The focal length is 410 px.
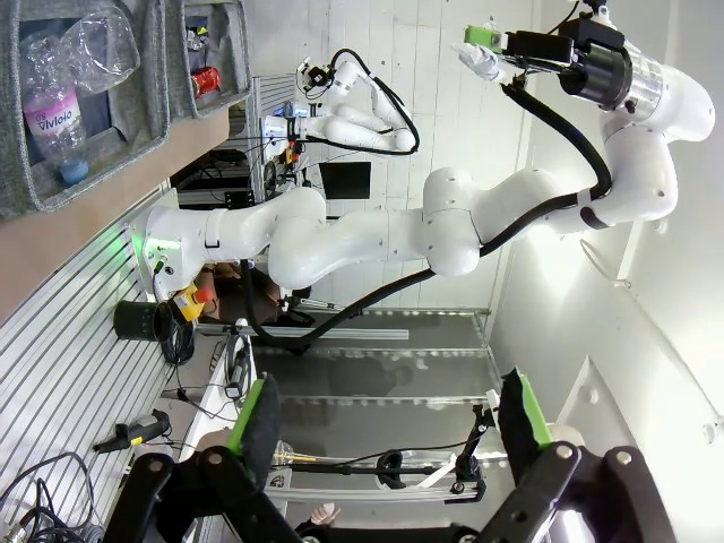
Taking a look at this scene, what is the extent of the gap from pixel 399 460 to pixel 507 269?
268.9cm

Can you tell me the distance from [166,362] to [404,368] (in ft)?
9.316

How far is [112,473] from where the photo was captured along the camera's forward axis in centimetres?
64.2

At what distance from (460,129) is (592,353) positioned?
2.108 meters

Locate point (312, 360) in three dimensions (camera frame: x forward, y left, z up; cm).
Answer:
(366.4, 48.3, -74.3)

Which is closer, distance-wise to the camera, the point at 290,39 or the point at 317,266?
the point at 317,266

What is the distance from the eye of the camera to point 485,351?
375.3 centimetres

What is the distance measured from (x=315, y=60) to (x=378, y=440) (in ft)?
10.094

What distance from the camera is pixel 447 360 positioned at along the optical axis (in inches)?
144.17

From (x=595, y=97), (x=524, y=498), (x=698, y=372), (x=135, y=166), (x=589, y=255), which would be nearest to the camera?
(x=524, y=498)

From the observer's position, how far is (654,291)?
1.658m

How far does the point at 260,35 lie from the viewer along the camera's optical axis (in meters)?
2.934

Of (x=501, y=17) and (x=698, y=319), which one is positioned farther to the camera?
(x=501, y=17)

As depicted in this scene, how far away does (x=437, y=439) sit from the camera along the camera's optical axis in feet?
9.685

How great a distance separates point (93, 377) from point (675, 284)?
2.109 metres

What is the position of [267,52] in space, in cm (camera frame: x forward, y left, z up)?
(300.9, 82.3, 189.0)

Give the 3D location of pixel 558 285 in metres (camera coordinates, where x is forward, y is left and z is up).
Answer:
(2.696, -1.363, -0.050)

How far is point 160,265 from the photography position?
80.7 centimetres

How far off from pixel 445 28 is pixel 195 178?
90.47 inches

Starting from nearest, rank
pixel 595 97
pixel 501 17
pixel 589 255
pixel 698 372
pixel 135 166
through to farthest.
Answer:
pixel 595 97 < pixel 135 166 < pixel 698 372 < pixel 589 255 < pixel 501 17

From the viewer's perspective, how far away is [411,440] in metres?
2.951

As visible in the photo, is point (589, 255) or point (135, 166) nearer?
point (135, 166)

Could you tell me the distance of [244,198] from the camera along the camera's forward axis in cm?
193.5
